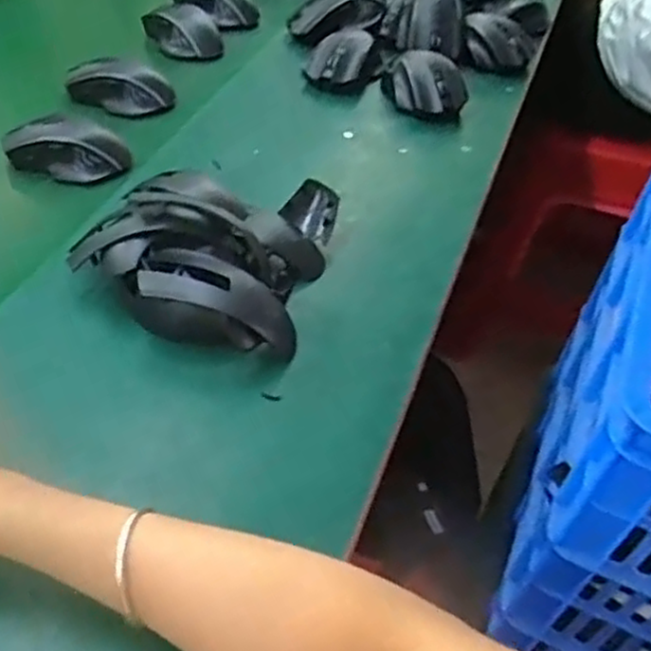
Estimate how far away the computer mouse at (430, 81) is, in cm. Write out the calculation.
Edges: (380, 85), (466, 85)
Real span ≈ 9.3 cm
Apparent span = 466 - 380 = 86 px
Focal length ≈ 740 px
Depth = focal length * real span / apparent span = 740 * 9.3 / 86 = 80.0 cm
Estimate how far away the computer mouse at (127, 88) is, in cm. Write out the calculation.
Edges: (66, 77), (176, 99)
Real span ≈ 11.8 cm
Apparent span = sqrt((176 - 66)^2 + (99 - 77)^2) = 112 px
Depth = focal length * real span / apparent span = 740 * 11.8 / 112 = 78.0 cm
